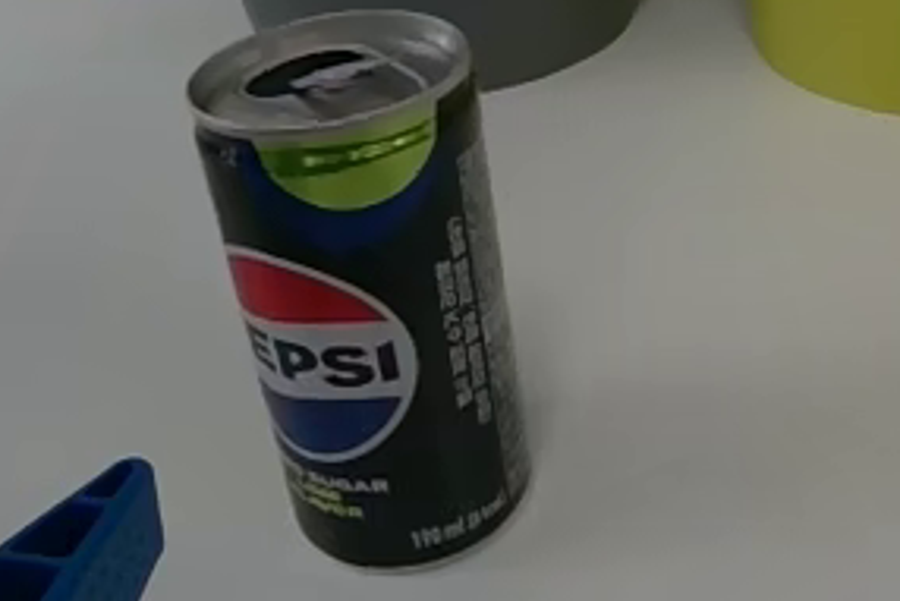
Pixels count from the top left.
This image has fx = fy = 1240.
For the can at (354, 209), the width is two inches.
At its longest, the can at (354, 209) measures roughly four inches.
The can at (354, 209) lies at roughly eight inches from the camera.
